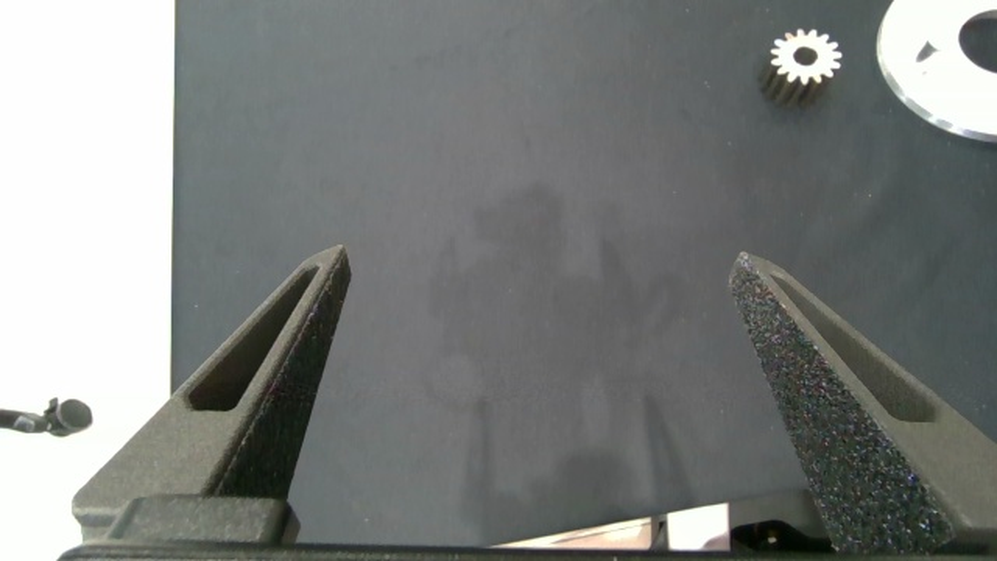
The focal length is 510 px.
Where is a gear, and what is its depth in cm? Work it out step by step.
Location: (804, 63)
Endpoints: (773, 58), (831, 78)
Span in the image = sqrt((831 - 773)^2 + (78 - 58)^2) = 61 px
True span: about 3.7 cm
Distance = focal length * true span / span in the image = 510 * 3.7 / 61 = 30.9 cm
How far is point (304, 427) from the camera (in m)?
0.095
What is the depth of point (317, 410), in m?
0.331
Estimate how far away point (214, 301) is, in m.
0.364
